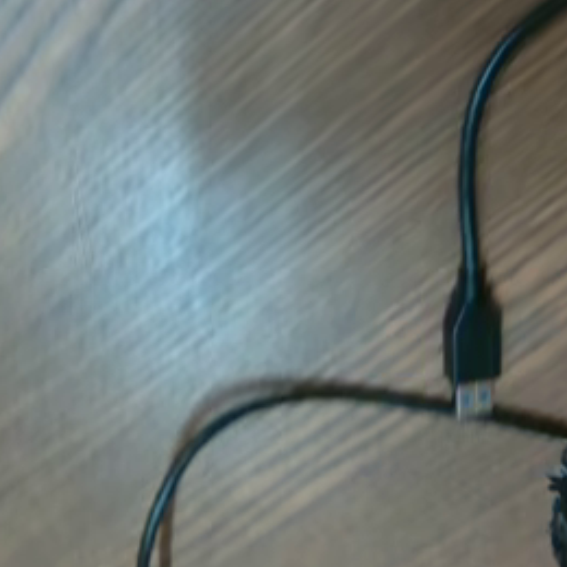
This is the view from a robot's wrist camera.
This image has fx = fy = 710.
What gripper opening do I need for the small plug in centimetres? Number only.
1.7
